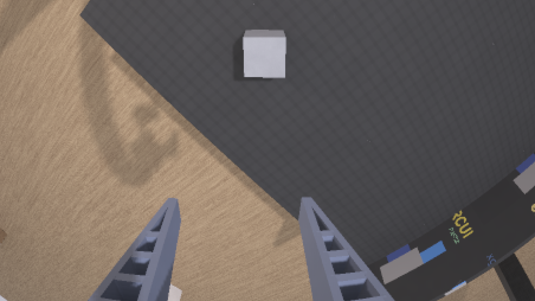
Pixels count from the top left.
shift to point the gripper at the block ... Right: 3cm and up: 2cm
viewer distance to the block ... 38cm
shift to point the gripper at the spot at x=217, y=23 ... Left: 3cm and up: 5cm
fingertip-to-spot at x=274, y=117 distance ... 34cm
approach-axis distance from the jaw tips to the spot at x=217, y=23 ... 33cm
